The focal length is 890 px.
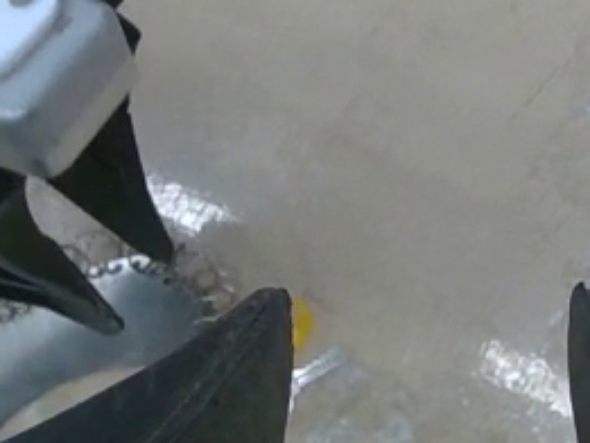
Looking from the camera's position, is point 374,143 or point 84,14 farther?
point 374,143

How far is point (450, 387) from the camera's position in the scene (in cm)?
39.1

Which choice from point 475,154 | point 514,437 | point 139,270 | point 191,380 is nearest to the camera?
point 191,380

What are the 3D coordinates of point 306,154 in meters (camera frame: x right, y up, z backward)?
(0.007, 0.033, -0.445)

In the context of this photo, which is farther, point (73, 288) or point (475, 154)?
point (475, 154)

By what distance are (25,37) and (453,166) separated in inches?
9.65

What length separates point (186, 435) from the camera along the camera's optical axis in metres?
0.091

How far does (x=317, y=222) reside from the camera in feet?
1.420

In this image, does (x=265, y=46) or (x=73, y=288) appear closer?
(x=73, y=288)

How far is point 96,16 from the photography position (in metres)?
0.227

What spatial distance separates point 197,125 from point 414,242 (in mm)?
132

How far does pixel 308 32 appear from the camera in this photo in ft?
1.521

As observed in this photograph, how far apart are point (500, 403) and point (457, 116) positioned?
138 mm

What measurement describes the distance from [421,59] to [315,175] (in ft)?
0.257

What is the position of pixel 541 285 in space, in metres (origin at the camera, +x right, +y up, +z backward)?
(0.111, -0.029, -0.391)

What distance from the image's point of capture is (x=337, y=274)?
1.384ft

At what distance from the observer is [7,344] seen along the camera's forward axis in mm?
464

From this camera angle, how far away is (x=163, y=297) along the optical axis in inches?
17.55

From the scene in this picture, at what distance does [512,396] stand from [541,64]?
0.525 ft

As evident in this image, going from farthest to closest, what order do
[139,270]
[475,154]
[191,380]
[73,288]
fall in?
[139,270] → [475,154] → [73,288] → [191,380]

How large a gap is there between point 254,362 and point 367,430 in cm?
29.0

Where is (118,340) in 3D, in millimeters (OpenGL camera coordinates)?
(-83, -57, -446)

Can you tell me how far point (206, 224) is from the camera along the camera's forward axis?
1.477ft
